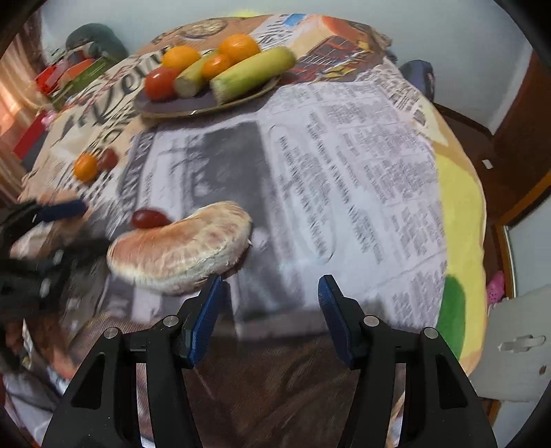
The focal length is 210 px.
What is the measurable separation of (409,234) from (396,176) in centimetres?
5.2

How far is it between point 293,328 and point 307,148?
0.139 metres

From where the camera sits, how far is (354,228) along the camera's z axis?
134mm

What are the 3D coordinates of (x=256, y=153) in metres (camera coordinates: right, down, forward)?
(-0.011, -0.062, 0.171)

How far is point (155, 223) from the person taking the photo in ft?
0.437

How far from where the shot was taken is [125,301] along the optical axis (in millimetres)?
114

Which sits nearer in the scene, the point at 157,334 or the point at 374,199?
the point at 157,334

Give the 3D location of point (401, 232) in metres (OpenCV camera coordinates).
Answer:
(0.092, 0.003, 0.128)

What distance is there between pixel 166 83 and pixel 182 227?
8.00 inches

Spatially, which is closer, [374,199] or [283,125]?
[374,199]

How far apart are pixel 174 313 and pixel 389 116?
0.269 metres

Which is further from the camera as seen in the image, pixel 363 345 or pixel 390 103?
pixel 390 103

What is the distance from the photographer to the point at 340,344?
0.072 metres

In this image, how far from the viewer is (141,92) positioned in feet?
0.696

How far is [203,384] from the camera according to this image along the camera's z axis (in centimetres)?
9.6

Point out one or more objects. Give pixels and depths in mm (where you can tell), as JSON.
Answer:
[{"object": "white chair", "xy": [517, 348]}, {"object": "segment", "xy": [179, 246], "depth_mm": 115}]

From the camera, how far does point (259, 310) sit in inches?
4.70

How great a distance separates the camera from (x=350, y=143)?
16.9 cm
